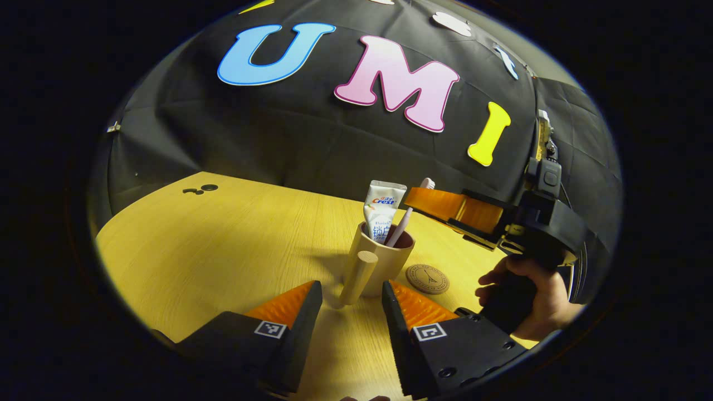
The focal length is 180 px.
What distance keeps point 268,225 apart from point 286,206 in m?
0.110

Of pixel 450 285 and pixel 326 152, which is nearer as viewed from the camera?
pixel 450 285

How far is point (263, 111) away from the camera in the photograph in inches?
14.65

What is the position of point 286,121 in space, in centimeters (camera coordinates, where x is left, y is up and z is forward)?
(18.7, 26.2, 40.9)

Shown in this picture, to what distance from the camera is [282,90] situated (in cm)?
34.7

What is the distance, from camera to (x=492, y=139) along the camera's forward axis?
1.647ft

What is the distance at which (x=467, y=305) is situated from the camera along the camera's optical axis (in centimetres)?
22.6

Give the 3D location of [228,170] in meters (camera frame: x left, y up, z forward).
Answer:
(0.418, 0.136, 0.469)

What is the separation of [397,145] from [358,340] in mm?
529

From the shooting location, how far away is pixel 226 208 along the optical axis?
323mm

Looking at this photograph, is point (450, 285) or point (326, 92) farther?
point (326, 92)

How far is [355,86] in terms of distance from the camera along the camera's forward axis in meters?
0.372

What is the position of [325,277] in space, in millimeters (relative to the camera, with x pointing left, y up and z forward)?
(43, -118, 240)

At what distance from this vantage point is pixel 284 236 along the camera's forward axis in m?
0.305

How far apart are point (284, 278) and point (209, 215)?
23.1cm

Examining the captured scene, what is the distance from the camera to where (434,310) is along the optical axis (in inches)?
3.48

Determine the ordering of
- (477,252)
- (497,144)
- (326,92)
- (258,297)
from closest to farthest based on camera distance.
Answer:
(258,297) < (326,92) < (477,252) < (497,144)

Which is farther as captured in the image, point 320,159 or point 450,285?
point 320,159

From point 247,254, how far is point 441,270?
1.196ft

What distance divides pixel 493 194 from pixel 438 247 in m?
0.536

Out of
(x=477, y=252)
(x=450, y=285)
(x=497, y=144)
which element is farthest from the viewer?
(x=497, y=144)

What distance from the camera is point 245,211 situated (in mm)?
337

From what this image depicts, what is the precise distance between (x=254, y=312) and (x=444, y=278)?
0.335m
